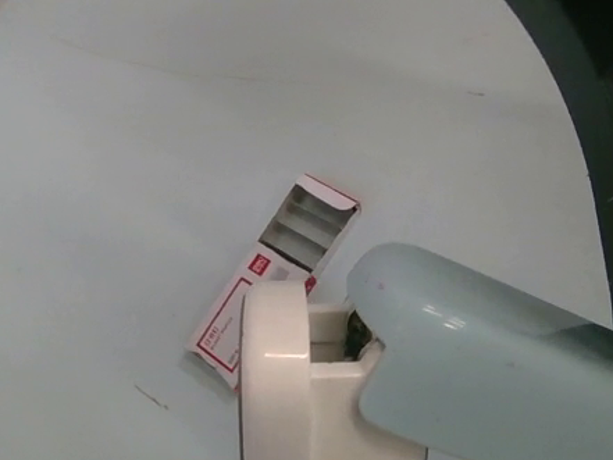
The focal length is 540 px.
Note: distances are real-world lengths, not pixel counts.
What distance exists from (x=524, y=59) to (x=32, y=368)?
1.086 ft

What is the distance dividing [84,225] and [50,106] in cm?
7.4

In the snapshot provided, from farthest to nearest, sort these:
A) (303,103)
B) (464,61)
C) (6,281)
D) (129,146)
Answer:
1. (6,281)
2. (129,146)
3. (303,103)
4. (464,61)

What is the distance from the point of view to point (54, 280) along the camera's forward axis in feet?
1.049

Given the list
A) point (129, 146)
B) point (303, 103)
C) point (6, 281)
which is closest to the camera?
point (303, 103)

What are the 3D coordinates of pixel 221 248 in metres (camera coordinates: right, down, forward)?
(-0.043, 0.010, 0.279)

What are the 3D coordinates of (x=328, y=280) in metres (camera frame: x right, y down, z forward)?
(0.013, 0.025, 0.261)

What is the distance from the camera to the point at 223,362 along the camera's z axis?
0.284 metres

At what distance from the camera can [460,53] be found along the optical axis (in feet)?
0.757

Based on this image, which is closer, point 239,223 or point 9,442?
point 239,223

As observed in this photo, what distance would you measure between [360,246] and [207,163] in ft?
0.300

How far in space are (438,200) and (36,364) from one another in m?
0.268

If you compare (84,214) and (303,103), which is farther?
(84,214)

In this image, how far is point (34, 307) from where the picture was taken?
0.328 metres

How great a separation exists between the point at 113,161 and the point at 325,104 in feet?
0.421

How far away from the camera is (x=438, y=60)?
234mm

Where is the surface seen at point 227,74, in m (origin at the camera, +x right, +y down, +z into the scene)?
(-0.038, -0.079, 0.267)

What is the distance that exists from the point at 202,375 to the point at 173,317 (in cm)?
3.6

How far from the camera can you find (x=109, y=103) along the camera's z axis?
0.294 m

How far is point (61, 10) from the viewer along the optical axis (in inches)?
11.76

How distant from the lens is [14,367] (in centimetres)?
33.9

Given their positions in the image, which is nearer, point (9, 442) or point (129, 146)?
point (129, 146)

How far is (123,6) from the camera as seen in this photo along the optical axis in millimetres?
284
